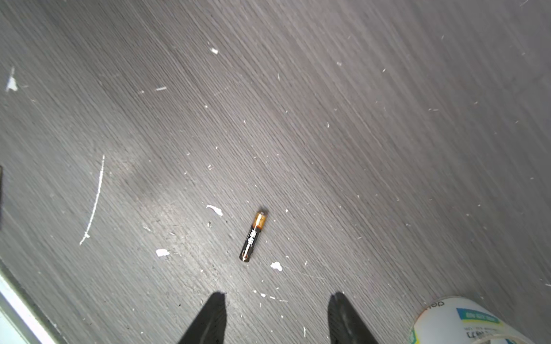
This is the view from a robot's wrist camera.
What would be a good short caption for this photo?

Lone battery on a scuffed dark surface

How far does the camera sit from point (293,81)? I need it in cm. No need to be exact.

22

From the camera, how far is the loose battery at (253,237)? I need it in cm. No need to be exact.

22

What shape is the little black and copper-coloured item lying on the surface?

A thin cylinder

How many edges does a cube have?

12 edges

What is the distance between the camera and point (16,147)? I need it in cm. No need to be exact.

22

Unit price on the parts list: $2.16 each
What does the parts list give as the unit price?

$2.16

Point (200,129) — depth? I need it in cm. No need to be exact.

22

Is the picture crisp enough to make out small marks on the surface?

Yes, the scratches and pale chips on the surface show up clearly.

